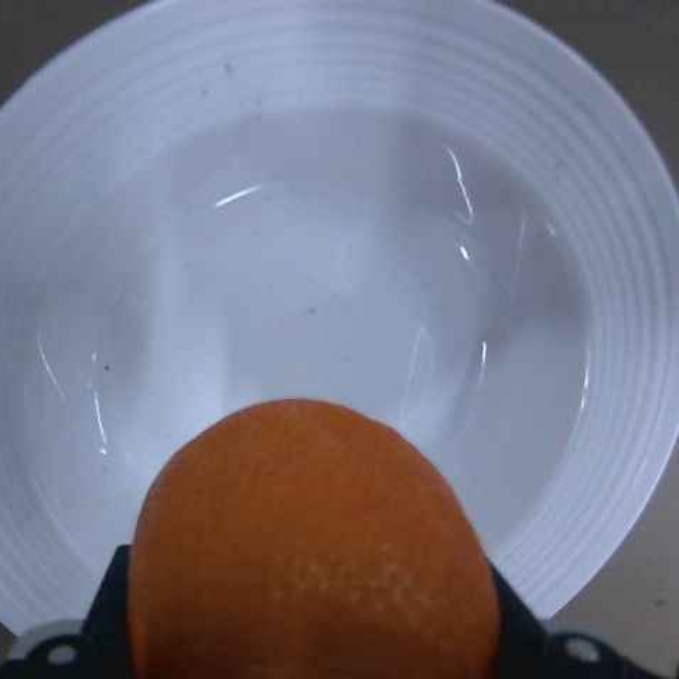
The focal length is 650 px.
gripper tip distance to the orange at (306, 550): 6 cm.
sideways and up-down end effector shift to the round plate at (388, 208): Right by 3 cm, up by 9 cm.
